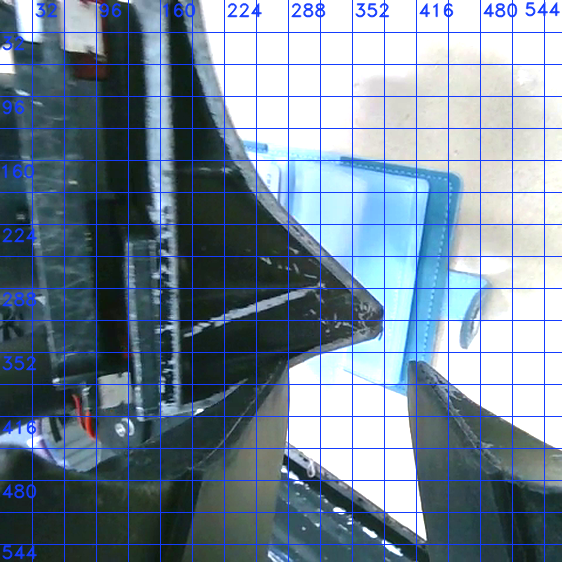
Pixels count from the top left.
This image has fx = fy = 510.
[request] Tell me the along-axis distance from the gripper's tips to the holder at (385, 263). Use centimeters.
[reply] The remaining forward travel before the fingers are even with the holder at (385, 263) is 7.9 centimetres.
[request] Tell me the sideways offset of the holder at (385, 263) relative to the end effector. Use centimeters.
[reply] For the fingers to line up with the holder at (385, 263), the hand should shift 1.7 centimetres to the right.
